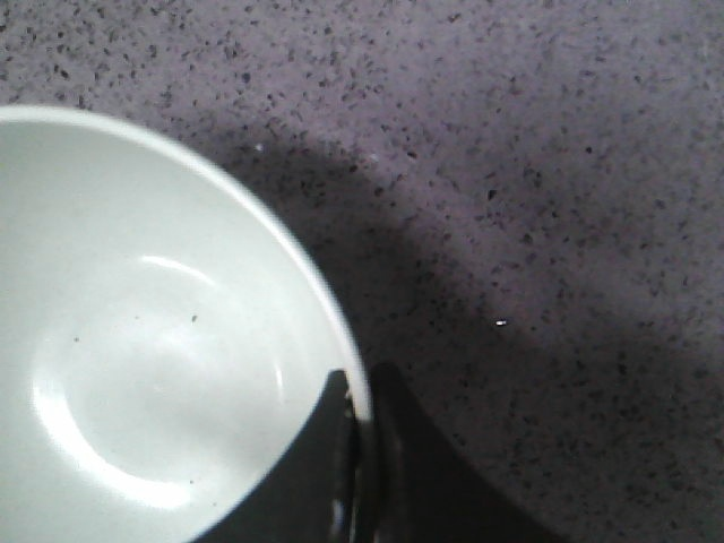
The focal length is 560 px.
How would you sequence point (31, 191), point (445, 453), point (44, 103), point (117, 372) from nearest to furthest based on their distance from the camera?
point (445, 453), point (31, 191), point (117, 372), point (44, 103)

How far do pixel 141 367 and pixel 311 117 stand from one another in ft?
0.28

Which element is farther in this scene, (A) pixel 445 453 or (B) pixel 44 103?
(B) pixel 44 103

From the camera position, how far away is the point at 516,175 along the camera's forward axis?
0.529ft

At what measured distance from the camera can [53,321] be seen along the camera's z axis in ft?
0.49

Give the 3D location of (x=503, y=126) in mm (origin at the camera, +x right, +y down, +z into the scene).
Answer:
(42, -38, 162)

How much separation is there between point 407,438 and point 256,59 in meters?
0.13

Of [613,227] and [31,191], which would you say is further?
[613,227]

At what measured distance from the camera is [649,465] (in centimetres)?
15.5

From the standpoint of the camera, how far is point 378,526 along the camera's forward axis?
99 millimetres

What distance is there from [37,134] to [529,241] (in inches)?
4.93

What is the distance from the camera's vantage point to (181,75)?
174 mm

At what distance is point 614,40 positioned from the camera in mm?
159

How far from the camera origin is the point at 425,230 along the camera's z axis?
6.46 inches

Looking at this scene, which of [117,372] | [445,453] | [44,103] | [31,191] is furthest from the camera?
[44,103]

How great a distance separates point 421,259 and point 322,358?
48mm

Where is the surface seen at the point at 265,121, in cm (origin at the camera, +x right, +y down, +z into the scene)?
(-2.8, -4.2, 17.1)

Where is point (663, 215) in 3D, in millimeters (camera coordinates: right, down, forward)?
(85, -12, 156)

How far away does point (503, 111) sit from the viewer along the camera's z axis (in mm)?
162

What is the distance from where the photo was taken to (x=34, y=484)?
14.9 centimetres

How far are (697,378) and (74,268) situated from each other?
0.557 feet

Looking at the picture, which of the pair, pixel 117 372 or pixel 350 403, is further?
pixel 117 372
